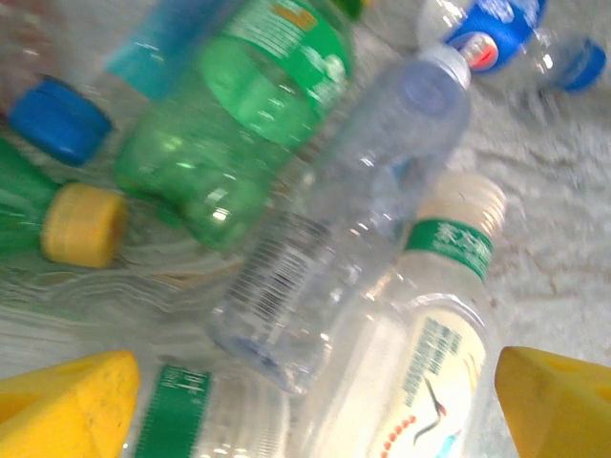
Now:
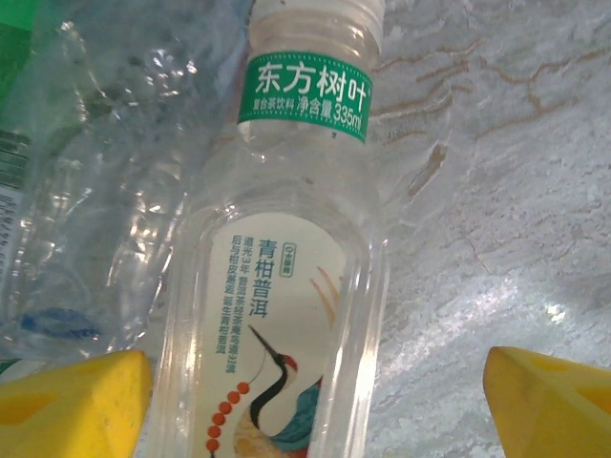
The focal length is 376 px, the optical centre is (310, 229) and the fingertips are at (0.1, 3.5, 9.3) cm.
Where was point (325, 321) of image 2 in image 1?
[468, 389]
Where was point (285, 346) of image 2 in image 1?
[443, 399]
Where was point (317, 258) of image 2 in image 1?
[470, 348]
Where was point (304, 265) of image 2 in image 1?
[462, 350]
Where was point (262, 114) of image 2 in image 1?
[439, 251]
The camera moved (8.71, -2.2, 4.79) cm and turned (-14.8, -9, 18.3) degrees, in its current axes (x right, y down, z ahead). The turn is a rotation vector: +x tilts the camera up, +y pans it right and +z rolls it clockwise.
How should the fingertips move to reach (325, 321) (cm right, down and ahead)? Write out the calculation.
Same point in image 1: (468, 389)
Lens distortion: small
Corrected for the turn = (468, 389) rotated by (14.8, 9, -18.3) degrees = (560, 227)
Shift in x = 560 − 325 = 235 px
Pixels from centre = 560 − 310 = 250 px
Depth = (focal length × move right − pixels from centre × move ahead) / shift = (376 × 8.71 − 250 × 4.79) / 235 = (3274.96 − 1197.5) / 235 = 2077.46 / 235 = 8.8 cm
Right of the camera = (x − centre x) × depth / focal length = (325 − 310) × 8.8 / 376 = 0.4 cm
Down from the camera = (y − centre y) × depth / focal length = (321 − 229) × 8.8 / 376 = 2.2 cm
From the fingertips = (right, down, depth) − fingertips = (0.4, 2.2, 8.8) − (0.1, 3.5, 9.3) = (0.3, -1.3, -0.5) cm
Is that point where the fingertips would close? maybe
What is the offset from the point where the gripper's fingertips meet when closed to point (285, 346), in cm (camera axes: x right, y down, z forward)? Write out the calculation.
Same point in image 1: (443, 399)
Lens distortion: small
Corrected for the turn = (443, 399) rotated by (14.8, 9, -18.3) degrees = (535, 243)
Shift in x = 535 − 285 = 250 px
Pixels from centre = 535 − 310 = 225 px
Depth = (focal length × move right − pixels from centre × move ahead) / shift = (376 × 8.71 − 225 × 4.79) / 250 = (3274.96 − 1077.75) / 250 = 2197.21 / 250 = 8.8 cm
Right of the camera = (x − centre x) × depth / focal length = (285 − 310) × 8.8 / 376 = -0.6 cm
Down from the camera = (y − centre y) × depth / focal length = (346 − 229) × 8.8 / 376 = 2.7 cm
From the fingertips = (right, down, depth) − fingertips = (-0.6, 2.7, 8.8) − (0.1, 3.5, 9.3) = (-0.7, -0.8, -0.5) cm
Is that point where the fingertips would close? yes
